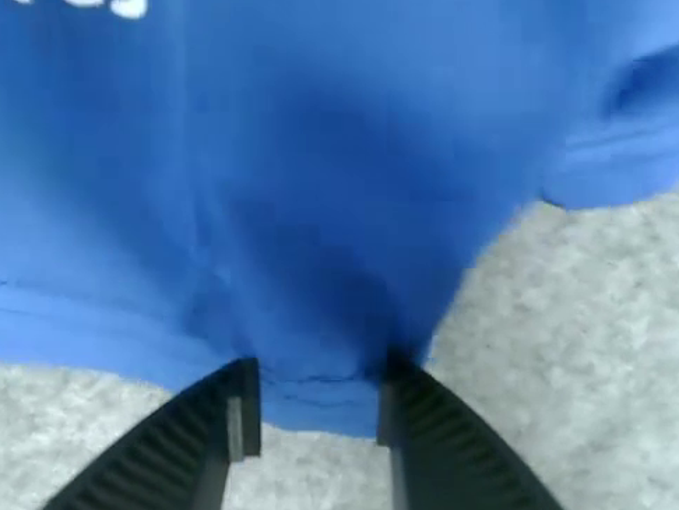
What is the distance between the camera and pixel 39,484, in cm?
15.8 cm
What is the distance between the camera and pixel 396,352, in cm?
13.8 cm
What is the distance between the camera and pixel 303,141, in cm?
11.7 cm
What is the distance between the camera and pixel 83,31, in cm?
10.4 cm
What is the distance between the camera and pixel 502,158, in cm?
12.1 cm
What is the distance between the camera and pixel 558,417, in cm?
16.7 cm
